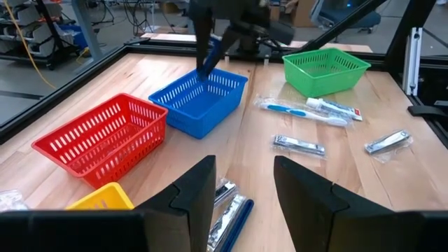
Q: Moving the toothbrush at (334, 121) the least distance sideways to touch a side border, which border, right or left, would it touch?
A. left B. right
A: B
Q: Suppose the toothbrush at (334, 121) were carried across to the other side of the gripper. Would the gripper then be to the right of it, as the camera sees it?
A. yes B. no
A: A
